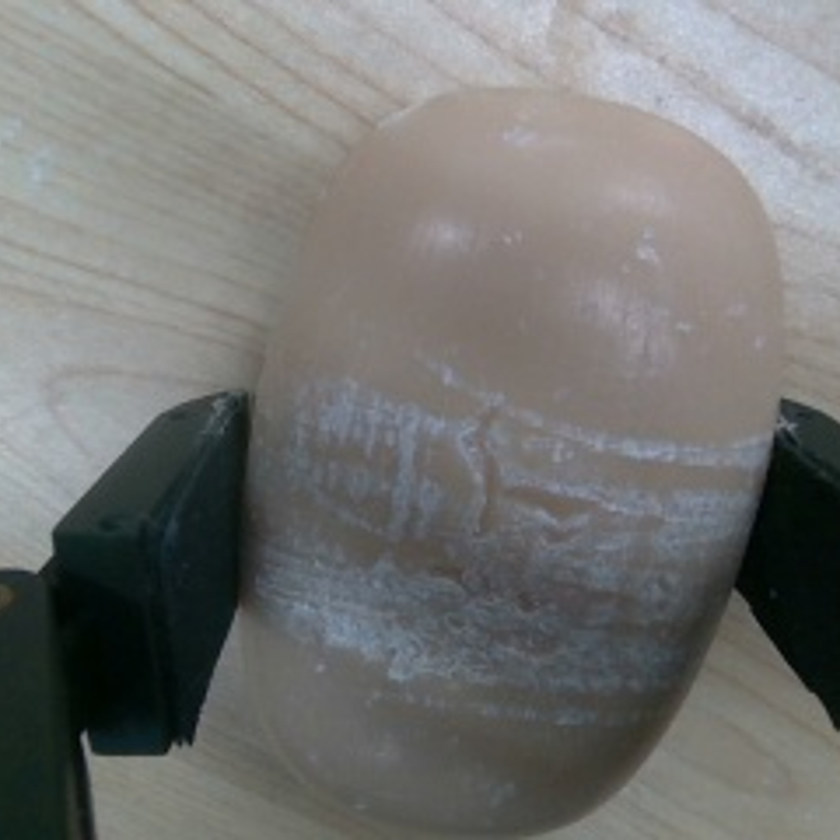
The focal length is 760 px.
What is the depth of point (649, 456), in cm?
7.1
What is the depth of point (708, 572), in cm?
7.7
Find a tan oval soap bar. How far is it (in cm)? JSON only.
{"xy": [519, 393], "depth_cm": 6.9}
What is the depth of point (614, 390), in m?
0.07
